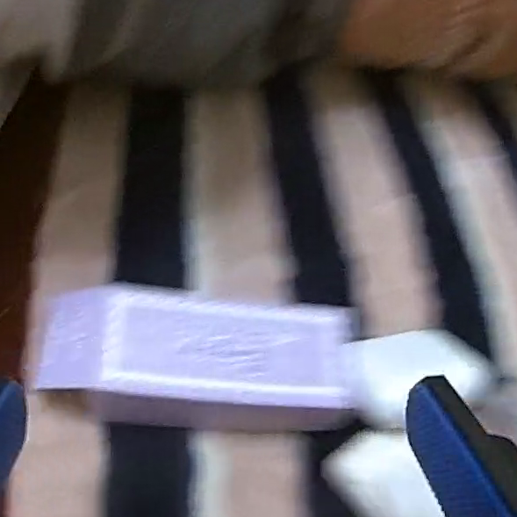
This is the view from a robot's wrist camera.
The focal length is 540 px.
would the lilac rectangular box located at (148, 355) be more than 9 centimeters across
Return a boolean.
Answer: false
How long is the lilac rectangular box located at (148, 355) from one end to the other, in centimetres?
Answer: 10.5 centimeters
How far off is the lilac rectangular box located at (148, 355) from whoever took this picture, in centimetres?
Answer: 17.1 centimeters
